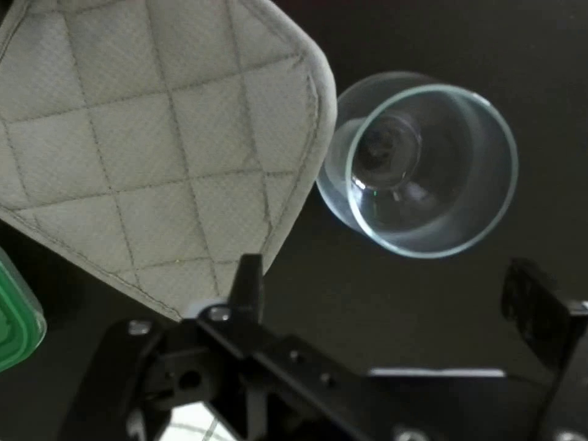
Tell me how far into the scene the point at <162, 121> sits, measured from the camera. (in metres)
About 0.277 m

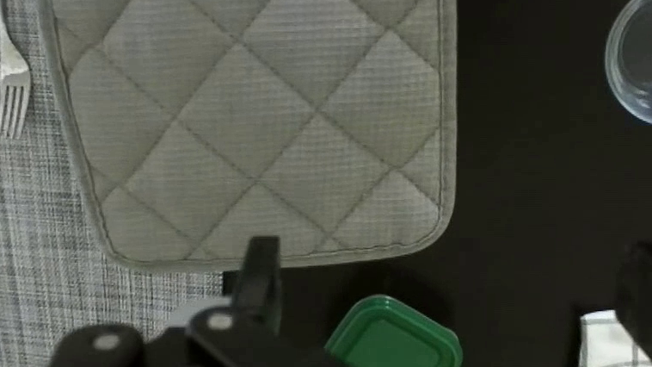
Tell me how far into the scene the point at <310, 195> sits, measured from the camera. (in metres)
About 0.343 m

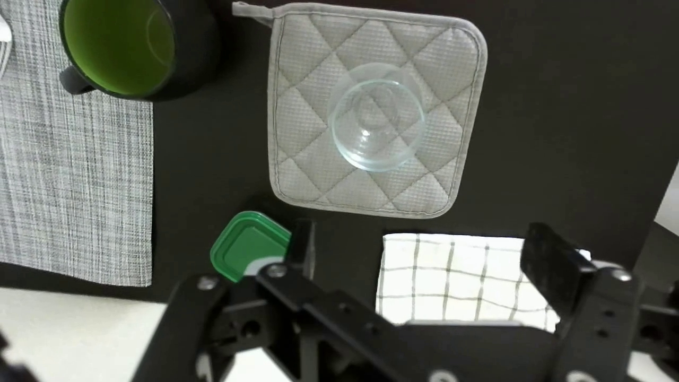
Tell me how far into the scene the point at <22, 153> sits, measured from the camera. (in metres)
About 0.439 m

